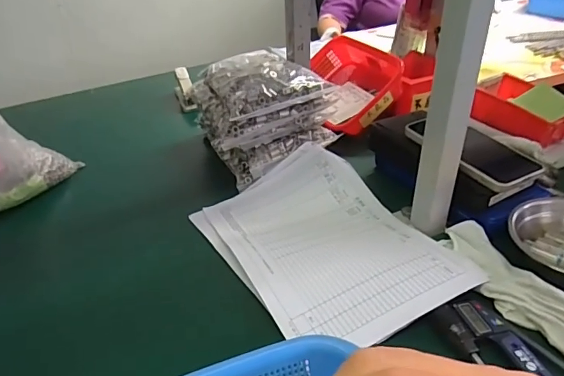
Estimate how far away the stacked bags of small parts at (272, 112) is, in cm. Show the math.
Edges: (213, 150), (335, 85)
Physical span ≈ 21.6 cm
Apparent span = √((335 − 213)² + (150 − 85)²) = 138 px
Focal length ≈ 440 px
Depth = focal length × physical span ÷ apparent span = 440 × 21.6 ÷ 138 = 68.9 cm
